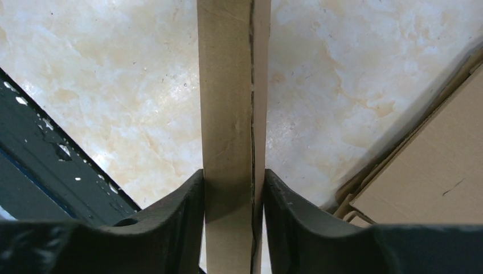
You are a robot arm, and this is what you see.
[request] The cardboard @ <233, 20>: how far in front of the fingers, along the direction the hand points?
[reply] 2.3cm
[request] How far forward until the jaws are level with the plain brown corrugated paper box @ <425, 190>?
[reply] 3.2cm
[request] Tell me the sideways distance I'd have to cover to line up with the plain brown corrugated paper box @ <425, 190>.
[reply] 18.0cm right
